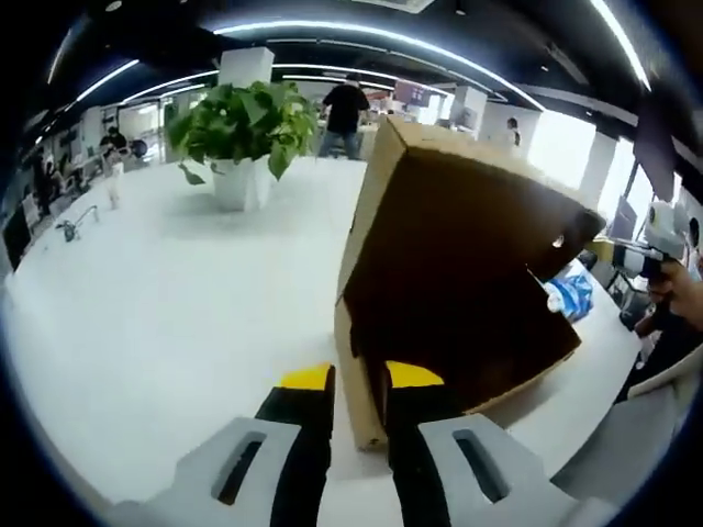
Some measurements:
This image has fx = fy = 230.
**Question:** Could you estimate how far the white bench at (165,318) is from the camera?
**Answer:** approximately 22.7 cm

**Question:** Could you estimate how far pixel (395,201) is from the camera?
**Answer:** approximately 10.6 cm

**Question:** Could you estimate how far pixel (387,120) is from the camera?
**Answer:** approximately 9.7 cm

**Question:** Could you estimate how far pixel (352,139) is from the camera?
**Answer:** approximately 255.4 cm

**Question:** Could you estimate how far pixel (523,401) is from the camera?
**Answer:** approximately 20.8 cm

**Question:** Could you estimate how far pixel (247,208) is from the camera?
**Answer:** approximately 48.7 cm

